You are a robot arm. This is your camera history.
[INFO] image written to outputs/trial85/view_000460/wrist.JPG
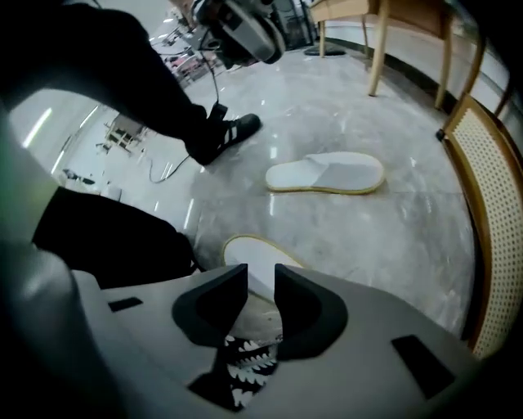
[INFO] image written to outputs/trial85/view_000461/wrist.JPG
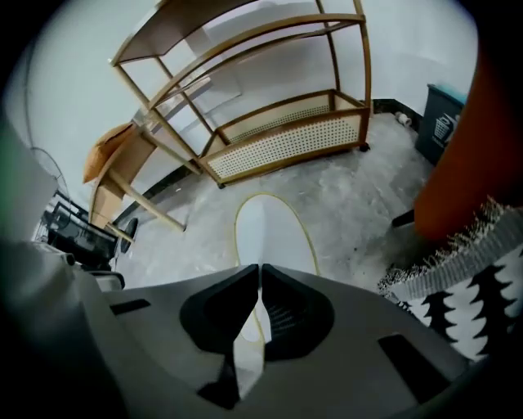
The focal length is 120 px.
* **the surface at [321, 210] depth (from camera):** 37 cm.
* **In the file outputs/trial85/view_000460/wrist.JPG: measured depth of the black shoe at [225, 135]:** 37 cm.
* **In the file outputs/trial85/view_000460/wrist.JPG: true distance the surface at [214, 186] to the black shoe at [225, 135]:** 18 cm.
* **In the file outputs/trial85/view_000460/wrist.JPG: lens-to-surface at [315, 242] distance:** 22 cm.
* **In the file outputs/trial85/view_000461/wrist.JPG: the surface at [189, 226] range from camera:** 57 cm.
